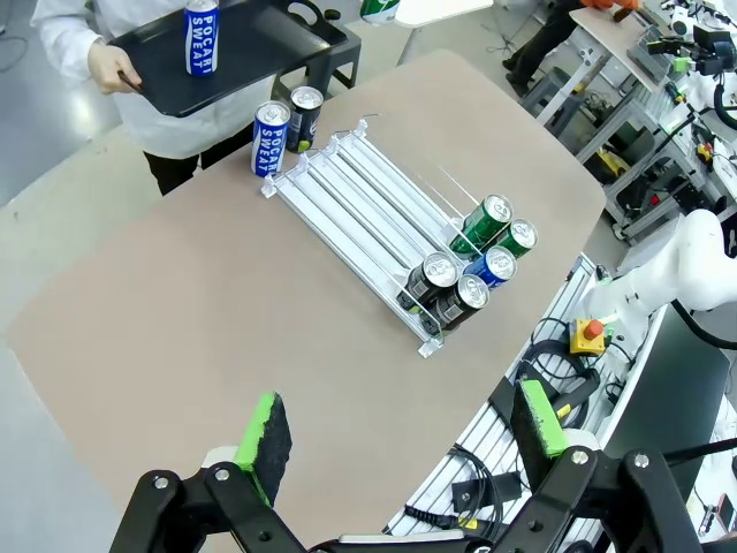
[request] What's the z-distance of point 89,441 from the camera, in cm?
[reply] 45 cm
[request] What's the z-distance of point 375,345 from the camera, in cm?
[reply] 62 cm
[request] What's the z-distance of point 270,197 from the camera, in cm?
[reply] 66 cm
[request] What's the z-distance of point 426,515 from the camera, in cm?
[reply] 66 cm
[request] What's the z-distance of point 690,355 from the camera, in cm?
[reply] 95 cm
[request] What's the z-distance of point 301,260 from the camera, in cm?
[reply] 64 cm
